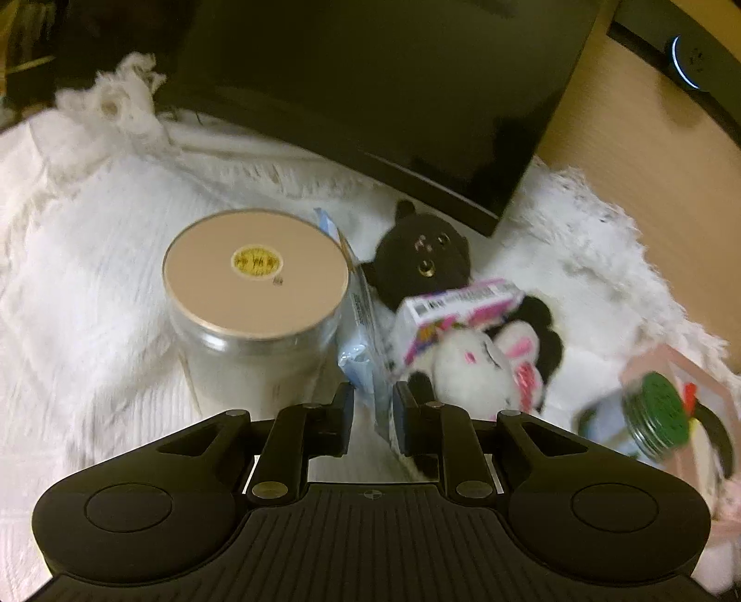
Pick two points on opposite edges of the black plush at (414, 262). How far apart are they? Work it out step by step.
Actual size ≈ 6.0 cm
Endpoints: (379, 242), (458, 288)
Apparent size = √((458 - 379)² + (288 - 242)²) = 91 px
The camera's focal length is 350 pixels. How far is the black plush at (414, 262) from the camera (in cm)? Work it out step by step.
Depth = focal length · actual size / apparent size = 350 · 6.0 / 91 = 23.1 cm
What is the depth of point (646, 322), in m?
0.281
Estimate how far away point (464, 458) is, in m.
0.072
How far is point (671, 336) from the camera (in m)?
0.287
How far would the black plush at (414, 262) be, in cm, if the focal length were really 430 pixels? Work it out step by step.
Depth = focal length · actual size / apparent size = 430 · 6.0 / 91 = 28.4 cm
